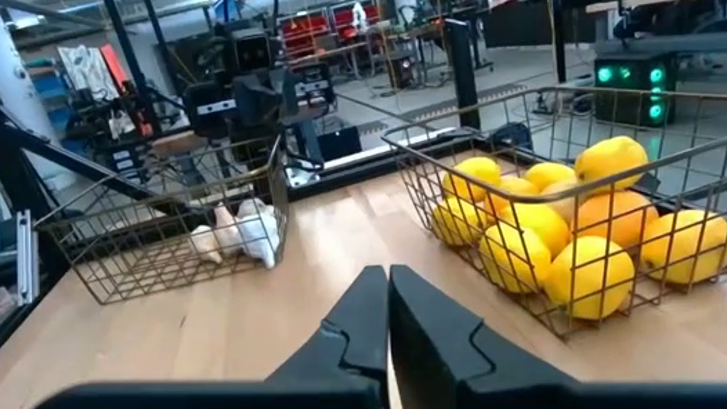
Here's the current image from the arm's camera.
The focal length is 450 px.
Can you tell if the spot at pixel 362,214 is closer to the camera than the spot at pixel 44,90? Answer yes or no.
yes
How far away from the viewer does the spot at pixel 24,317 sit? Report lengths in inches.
22.4 inches
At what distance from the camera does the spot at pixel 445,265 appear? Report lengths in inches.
17.6 inches
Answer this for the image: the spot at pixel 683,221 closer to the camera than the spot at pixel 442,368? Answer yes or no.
no
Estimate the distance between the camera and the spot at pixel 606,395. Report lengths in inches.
1.4 inches
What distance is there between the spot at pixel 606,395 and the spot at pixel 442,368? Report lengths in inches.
1.2 inches
